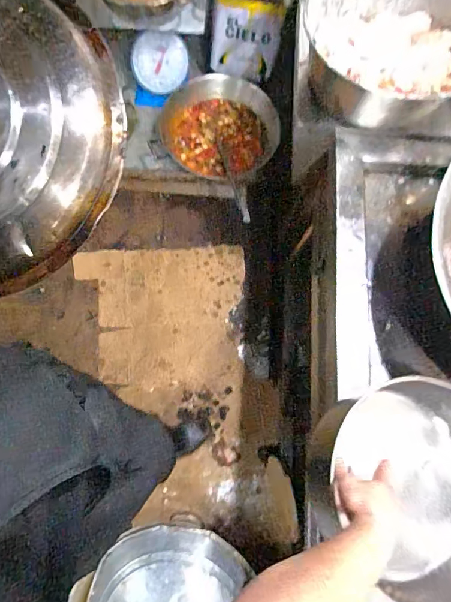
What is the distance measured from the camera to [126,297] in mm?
1506

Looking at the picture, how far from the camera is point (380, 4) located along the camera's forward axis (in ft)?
2.991

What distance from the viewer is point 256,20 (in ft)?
4.413

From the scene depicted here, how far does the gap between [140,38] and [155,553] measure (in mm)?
1777

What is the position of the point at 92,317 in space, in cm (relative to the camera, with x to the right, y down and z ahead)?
(-53.6, 6.6, 146.9)

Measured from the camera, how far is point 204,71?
1.530 m

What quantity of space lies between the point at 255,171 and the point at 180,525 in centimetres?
126.4

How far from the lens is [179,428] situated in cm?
135.5

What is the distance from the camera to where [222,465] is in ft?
4.435

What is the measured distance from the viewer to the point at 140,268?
5.020 feet

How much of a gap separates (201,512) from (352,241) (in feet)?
3.332

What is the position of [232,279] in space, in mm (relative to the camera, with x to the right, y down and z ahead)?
(11, -86, 1569)

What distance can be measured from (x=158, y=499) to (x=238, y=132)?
1363 millimetres

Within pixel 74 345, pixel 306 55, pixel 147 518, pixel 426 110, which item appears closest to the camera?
pixel 426 110

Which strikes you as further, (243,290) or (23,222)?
(243,290)

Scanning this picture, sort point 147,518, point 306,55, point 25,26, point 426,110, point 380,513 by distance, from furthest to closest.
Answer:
point 147,518
point 306,55
point 426,110
point 380,513
point 25,26

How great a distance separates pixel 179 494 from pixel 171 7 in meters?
1.620

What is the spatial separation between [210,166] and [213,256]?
0.345 m

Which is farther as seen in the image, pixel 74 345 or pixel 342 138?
pixel 74 345

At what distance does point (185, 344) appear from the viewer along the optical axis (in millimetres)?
1479

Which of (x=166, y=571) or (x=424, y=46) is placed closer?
(x=424, y=46)

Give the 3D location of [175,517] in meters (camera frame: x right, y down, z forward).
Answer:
(-0.160, 0.640, 1.133)

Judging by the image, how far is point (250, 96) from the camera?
1.504 meters
